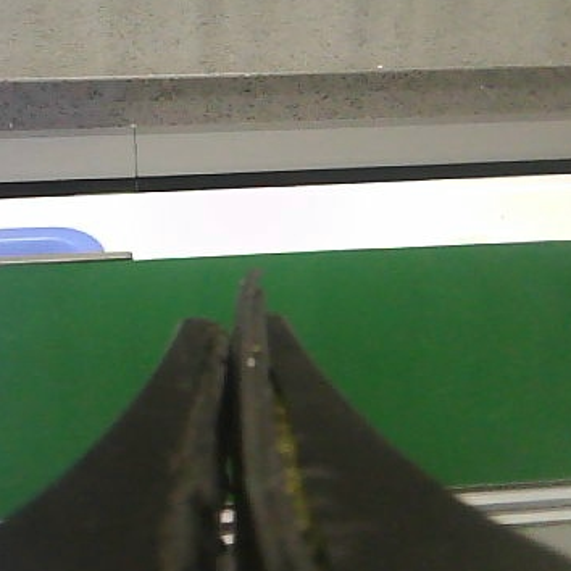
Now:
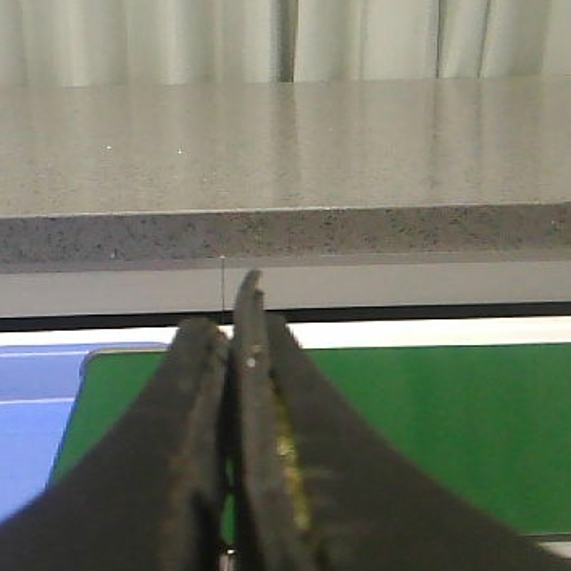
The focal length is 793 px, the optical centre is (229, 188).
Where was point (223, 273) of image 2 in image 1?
[134, 140]
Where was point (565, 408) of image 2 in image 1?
[477, 329]
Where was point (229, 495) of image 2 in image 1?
on the gripper
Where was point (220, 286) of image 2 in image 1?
[131, 153]
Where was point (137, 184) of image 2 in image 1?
[37, 36]
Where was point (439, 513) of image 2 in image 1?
on the gripper
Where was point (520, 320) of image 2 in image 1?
[439, 184]
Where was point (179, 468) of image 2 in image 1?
on the gripper
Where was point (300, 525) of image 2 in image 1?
on the gripper
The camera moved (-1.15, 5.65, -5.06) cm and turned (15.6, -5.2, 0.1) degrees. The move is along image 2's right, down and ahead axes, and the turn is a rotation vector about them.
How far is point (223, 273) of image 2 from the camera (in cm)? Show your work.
In image 1: (134, 140)
Lens distortion: small
With the camera's turn undone = (134, 140) rotated by (-15.6, 5.2, -0.1) degrees = (206, 358)
Disparity in y = 358 - 273 = 85 px
Pixels from centre = 358 - 188 = 170 px
Depth = (focal length * move down - pixels from centre * move ahead) / disparity = (793 * 5.65 - 170 * (-5.06)) / 85 = (4480.45 - (-860.2)) / 85 = 5340.65 / 85 = 62.8 cm
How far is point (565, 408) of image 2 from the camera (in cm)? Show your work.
In image 1: (477, 329)
Lens distortion: small
With the camera's turn undone = (477, 329) rotated by (-15.6, 5.2, -0.1) degrees = (587, 579)
Disparity in y = 579 - 408 = 171 px
Pixels from centre = 579 - 188 = 391 px
Depth = (focal length * move down - pixels from centre * move ahead) / disparity = (793 * 5.65 - 391 * (-5.06)) / 171 = (4480.45 - (-1978.46)) / 171 = 6458.91 / 171 = 37.8 cm
